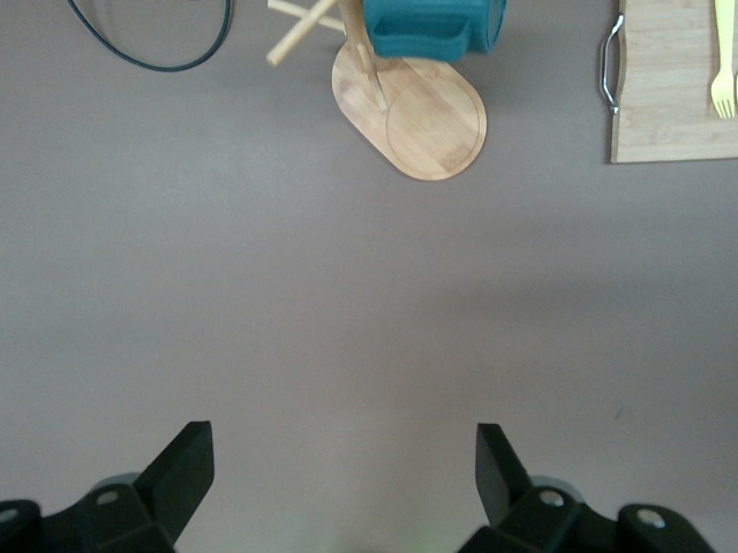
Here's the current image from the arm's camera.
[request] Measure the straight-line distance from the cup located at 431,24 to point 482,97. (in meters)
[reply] Around 0.259 m.
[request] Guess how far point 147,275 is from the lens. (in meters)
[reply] Around 0.636 m.
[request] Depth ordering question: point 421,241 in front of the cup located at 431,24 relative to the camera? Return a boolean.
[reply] False
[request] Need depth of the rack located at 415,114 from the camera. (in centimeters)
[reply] Around 57.4 cm.
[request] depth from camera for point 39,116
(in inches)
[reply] Around 23.5 in.
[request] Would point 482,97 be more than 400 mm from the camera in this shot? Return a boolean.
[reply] True
